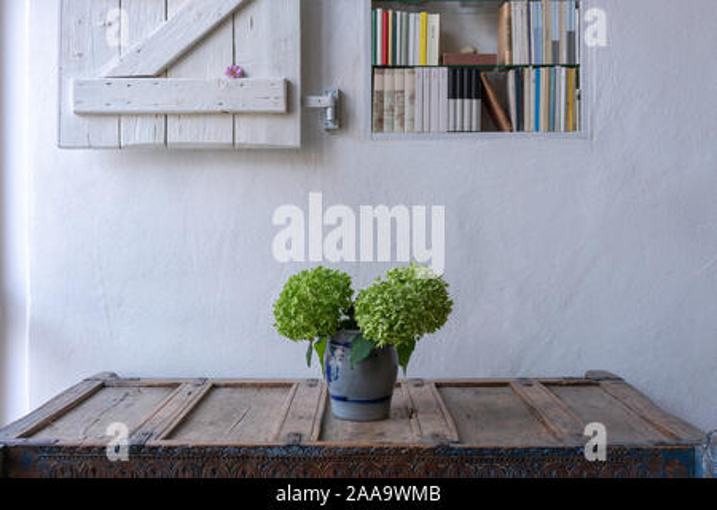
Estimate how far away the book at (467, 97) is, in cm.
206.6
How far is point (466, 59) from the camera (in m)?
2.08
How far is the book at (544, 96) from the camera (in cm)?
207.8
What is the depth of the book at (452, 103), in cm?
206.6
